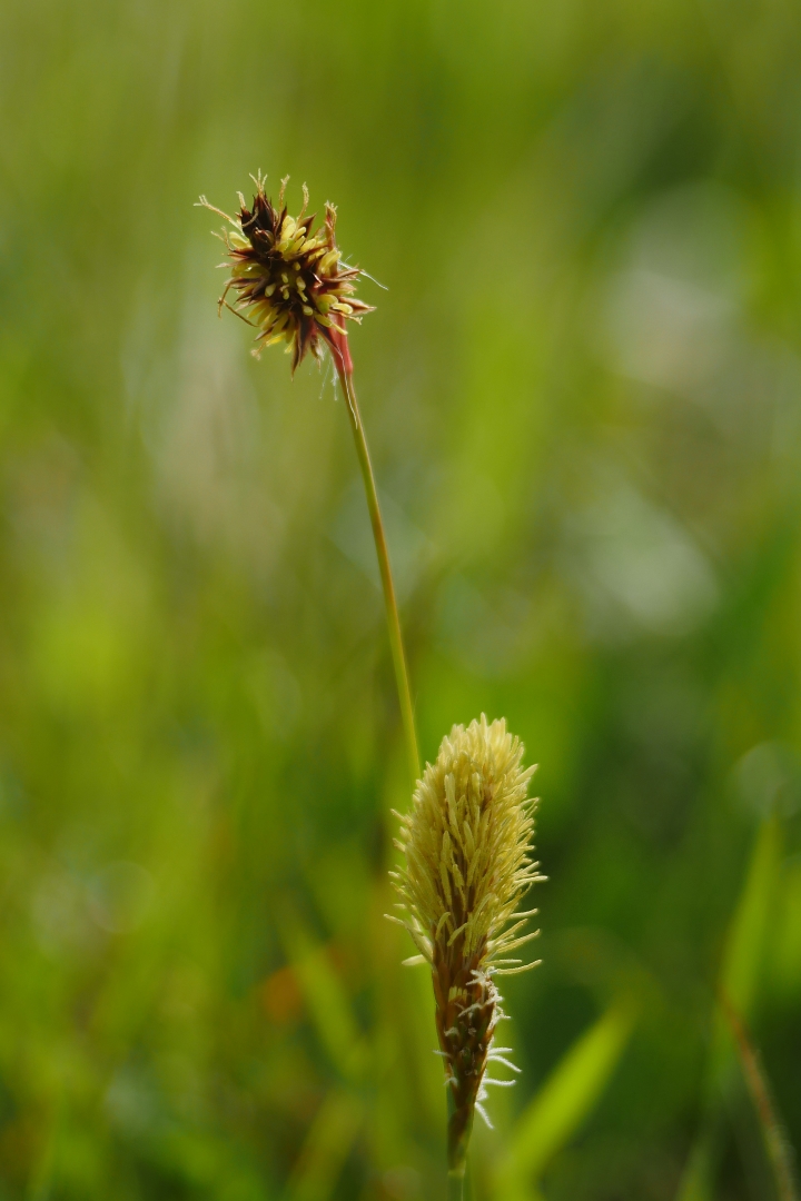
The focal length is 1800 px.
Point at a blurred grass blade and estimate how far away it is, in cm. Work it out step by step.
Pixel: (564, 1099)
Edges: (500, 1198), (630, 1005)
Size in pixels = sqrt((630 - 500)^2 + (1198 - 1005)^2) = 233 px
Physical size ≈ 1.6 cm
Distance from the camera = focal length * physical size / size in pixels = 1800 * 1.6 / 233 = 12.4 cm
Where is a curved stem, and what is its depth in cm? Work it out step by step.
Pixel: (384, 573)
Edges: (345, 368), (413, 785)
Size in pixels = sqrt((413 - 345)^2 + (785 - 368)^2) = 423 px
Physical size ≈ 2.0 cm
Distance from the camera = focal length * physical size / size in pixels = 1800 * 2.0 / 423 = 8.5 cm
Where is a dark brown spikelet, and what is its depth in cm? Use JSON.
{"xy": [290, 278], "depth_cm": 8.3}
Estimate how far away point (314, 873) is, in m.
0.167
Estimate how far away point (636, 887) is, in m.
0.172
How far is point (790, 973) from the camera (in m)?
0.161
